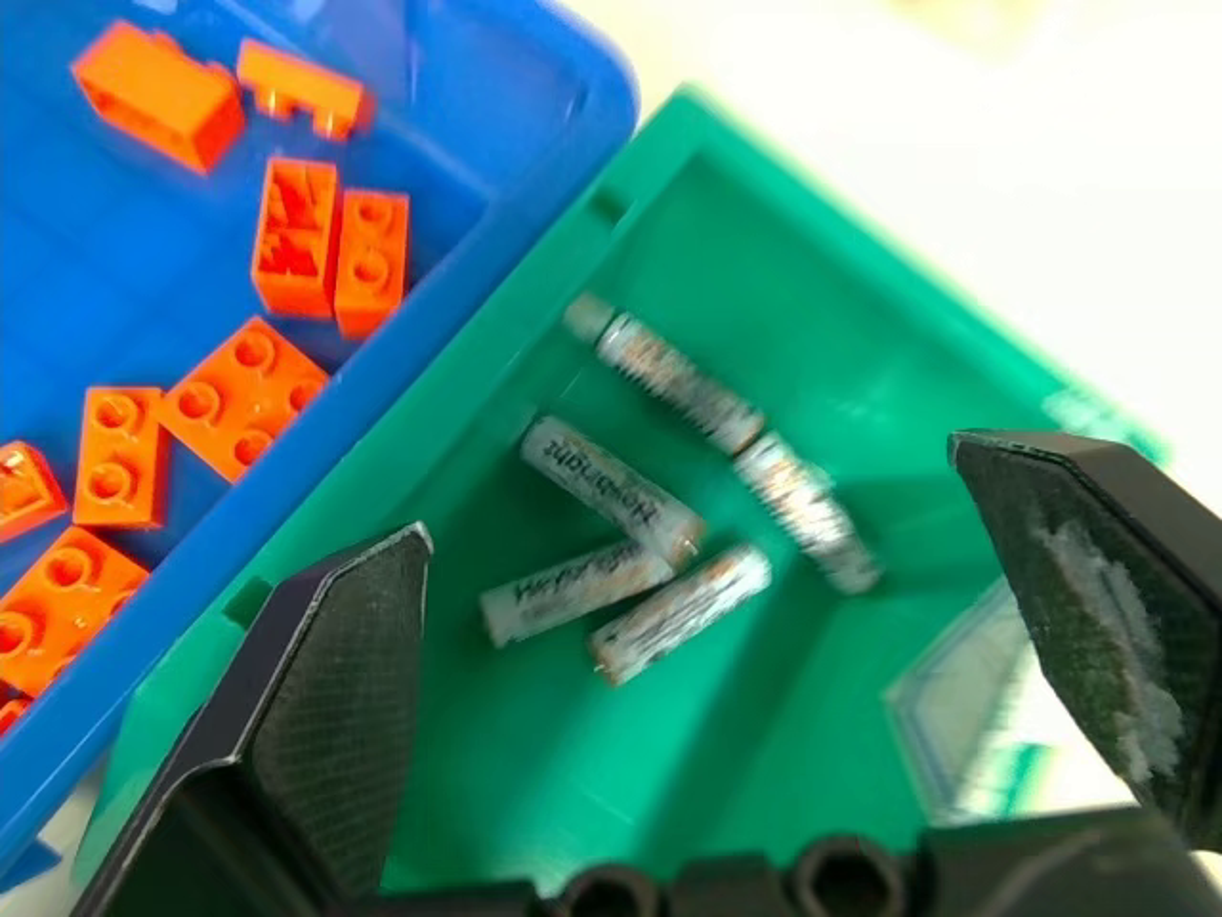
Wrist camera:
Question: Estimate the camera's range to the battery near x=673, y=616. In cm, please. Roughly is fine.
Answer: It's 20 centimeters away.

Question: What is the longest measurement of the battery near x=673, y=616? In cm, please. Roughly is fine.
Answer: About 5 centimeters, I think.

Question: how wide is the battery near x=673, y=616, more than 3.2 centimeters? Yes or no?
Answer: no

